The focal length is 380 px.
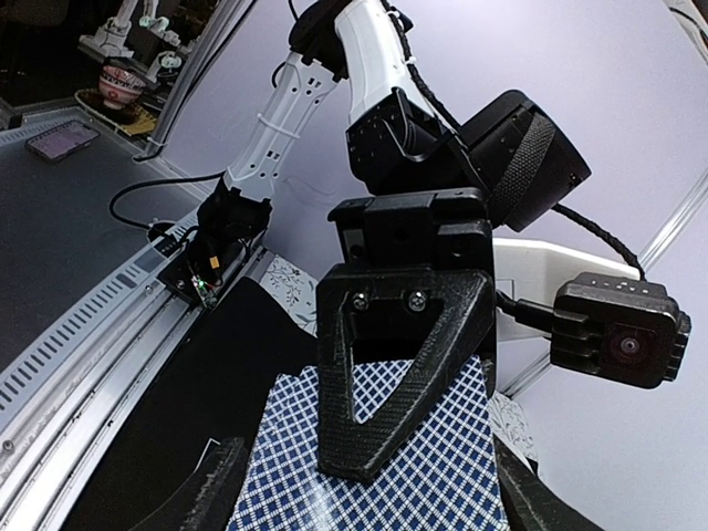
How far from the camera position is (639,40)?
1.716 feet

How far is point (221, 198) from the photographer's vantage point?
46.7cm

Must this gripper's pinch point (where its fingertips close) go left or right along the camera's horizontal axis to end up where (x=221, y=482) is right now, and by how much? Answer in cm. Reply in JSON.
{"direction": "left", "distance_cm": 3.1}

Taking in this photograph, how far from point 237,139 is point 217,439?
54.9cm

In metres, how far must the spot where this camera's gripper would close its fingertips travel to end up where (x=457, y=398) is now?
0.032

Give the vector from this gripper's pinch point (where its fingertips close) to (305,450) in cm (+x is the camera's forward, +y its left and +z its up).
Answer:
(0.0, 1.5, 0.1)

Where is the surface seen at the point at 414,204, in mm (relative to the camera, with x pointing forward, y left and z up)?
(136, -21, 22)

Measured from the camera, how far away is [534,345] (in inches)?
33.49

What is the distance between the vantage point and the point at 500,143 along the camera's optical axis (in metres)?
0.183

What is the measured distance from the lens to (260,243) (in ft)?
2.526

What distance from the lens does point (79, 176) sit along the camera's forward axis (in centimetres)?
49.8

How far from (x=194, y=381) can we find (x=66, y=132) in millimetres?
545

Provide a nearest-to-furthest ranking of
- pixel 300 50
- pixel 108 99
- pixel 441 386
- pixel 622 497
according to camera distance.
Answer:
pixel 441 386
pixel 300 50
pixel 622 497
pixel 108 99

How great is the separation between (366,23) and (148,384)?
42.9cm

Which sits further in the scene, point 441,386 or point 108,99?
point 108,99

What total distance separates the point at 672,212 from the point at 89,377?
43.65 inches

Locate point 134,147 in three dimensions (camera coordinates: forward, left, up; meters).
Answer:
(0.661, 0.456, 0.239)

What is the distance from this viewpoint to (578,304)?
0.116 metres

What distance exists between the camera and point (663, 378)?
3.94 inches

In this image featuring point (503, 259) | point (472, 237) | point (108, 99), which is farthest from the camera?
point (108, 99)

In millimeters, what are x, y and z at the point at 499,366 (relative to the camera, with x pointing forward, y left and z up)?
(882, -362, -260)

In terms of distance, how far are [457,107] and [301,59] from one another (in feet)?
1.144

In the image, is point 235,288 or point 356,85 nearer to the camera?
point 356,85

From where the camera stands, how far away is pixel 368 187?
0.243 m

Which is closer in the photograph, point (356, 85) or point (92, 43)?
point (356, 85)

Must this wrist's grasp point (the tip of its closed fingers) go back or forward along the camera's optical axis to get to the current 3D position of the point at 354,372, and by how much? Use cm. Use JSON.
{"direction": "forward", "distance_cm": 2.6}

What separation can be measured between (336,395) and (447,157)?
168mm
